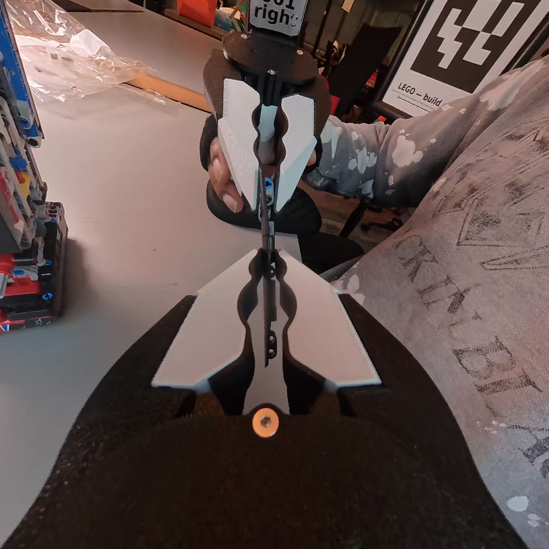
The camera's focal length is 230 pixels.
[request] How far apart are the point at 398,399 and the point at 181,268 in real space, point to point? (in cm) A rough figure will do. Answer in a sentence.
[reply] The distance of the point at 398,399 from the point at 181,268 is about 23 centimeters.
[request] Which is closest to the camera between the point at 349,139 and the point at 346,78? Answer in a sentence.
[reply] In this photo, of the point at 349,139 and the point at 346,78, the one closer to the camera is the point at 349,139.
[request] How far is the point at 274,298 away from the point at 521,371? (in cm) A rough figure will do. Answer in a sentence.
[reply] The segment joining the point at 274,298 and the point at 521,371 has a length of 15 centimeters.
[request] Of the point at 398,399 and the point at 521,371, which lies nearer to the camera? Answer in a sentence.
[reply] Depth-wise, of the point at 398,399 and the point at 521,371, the nearer is the point at 398,399.
